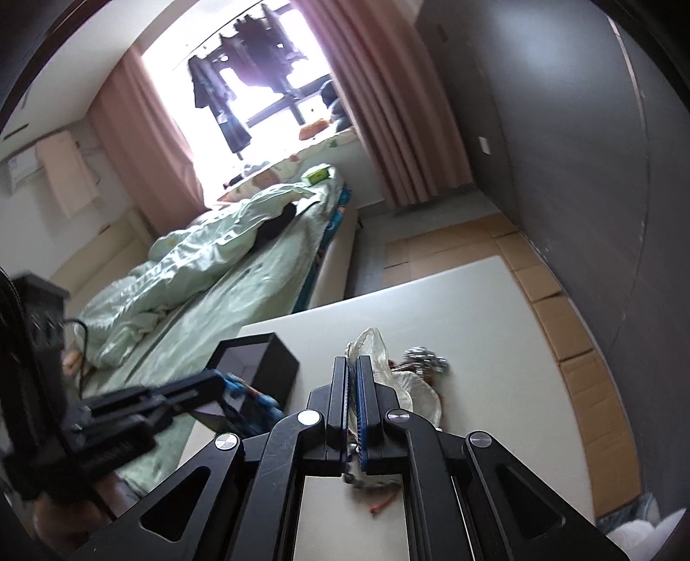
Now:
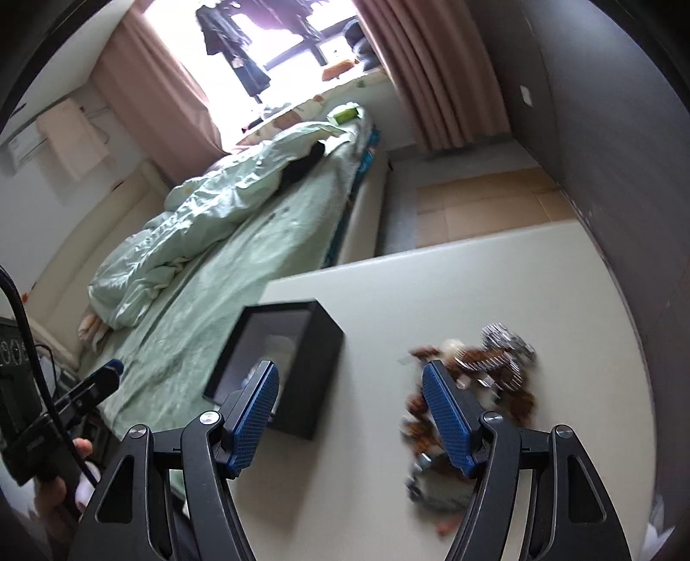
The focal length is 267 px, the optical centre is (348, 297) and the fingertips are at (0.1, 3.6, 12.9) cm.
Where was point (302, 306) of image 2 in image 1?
[263, 339]
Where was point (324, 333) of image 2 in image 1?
[280, 360]
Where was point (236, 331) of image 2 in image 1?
[212, 363]
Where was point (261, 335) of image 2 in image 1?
[232, 366]
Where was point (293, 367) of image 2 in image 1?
[253, 387]
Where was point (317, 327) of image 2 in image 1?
[274, 355]
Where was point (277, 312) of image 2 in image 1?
[244, 345]
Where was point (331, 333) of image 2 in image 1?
[287, 361]
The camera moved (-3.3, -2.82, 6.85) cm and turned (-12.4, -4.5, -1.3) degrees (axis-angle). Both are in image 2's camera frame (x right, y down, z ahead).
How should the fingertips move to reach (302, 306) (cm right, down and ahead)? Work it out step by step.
Same point in image 1: (263, 339)
Lens distortion: too large to triangulate
Estimated depth ≈ 24.4 cm
Right of the camera = (x - centre x) * depth / focal length = (302 - 348) * 24.4 / 267 = -4.2 cm
Down from the camera = (y - centre y) * depth / focal length = (306 - 297) * 24.4 / 267 = 0.8 cm
Offset = (right, down, depth) - fingertips = (-4.2, 0.8, 24.4) - (0.1, 3.6, 12.9) = (-4.3, -2.8, 11.5) cm
Between the fingers? no
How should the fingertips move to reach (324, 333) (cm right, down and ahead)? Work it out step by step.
Same point in image 1: (280, 360)
Lens distortion: too large to triangulate
Estimated depth ≈ 23.8 cm
Right of the camera = (x - centre x) * depth / focal length = (324 - 348) * 23.8 / 267 = -2.1 cm
Down from the camera = (y - centre y) * depth / focal length = (333 - 297) * 23.8 / 267 = 3.2 cm
Offset = (right, down, depth) - fingertips = (-2.1, 3.2, 23.8) - (0.1, 3.6, 12.9) = (-2.2, -0.4, 10.9) cm
Between the fingers? no
